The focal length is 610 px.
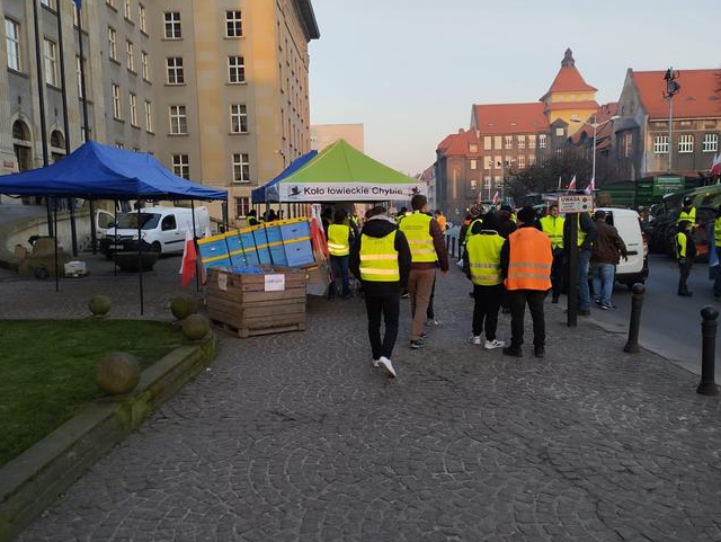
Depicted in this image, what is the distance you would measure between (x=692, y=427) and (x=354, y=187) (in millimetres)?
8076

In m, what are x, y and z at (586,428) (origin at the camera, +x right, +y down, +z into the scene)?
(1.80, 1.26, 4.84)

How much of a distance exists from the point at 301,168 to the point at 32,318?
19.4ft

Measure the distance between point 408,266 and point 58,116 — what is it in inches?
1075

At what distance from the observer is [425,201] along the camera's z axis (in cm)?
870

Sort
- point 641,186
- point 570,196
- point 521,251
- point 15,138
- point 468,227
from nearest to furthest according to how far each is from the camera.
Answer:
point 521,251 < point 570,196 < point 468,227 < point 15,138 < point 641,186

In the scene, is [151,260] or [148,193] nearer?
[148,193]

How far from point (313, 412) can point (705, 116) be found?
75.6m

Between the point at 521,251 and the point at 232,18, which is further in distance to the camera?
the point at 232,18

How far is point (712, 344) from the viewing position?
568cm

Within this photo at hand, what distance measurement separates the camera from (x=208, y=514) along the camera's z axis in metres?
3.52

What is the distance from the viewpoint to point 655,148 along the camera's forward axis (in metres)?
67.4

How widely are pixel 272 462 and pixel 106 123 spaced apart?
34.9 metres

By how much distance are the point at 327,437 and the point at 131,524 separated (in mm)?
1652

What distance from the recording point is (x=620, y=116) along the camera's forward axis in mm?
72797

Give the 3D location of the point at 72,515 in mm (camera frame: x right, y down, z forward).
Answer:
(-1685, 1431, 3544)

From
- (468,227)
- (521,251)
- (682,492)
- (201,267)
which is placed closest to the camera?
(682,492)

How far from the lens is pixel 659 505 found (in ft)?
11.8

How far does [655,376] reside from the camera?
6355 mm

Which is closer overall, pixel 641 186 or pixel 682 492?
pixel 682 492

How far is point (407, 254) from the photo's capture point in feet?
21.6

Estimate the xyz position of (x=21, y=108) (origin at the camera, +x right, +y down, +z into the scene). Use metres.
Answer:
(-14.12, -6.77, 25.17)

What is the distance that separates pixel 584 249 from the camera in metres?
10.3
